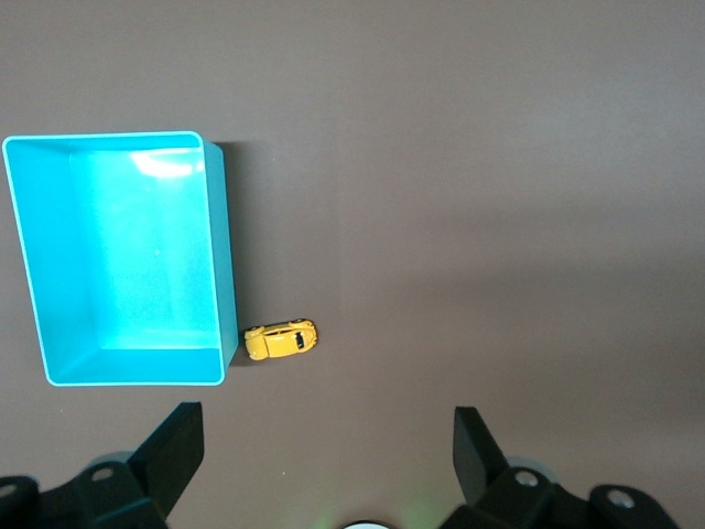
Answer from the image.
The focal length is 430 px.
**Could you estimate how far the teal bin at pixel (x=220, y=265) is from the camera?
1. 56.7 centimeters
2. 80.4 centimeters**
1

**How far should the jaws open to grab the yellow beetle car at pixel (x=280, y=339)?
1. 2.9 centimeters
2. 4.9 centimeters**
2

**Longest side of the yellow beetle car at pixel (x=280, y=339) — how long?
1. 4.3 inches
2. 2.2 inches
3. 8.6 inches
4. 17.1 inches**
1

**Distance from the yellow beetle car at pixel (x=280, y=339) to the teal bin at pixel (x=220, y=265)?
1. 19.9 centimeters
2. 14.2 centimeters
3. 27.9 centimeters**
2

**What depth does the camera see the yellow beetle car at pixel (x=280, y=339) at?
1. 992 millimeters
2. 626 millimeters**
2

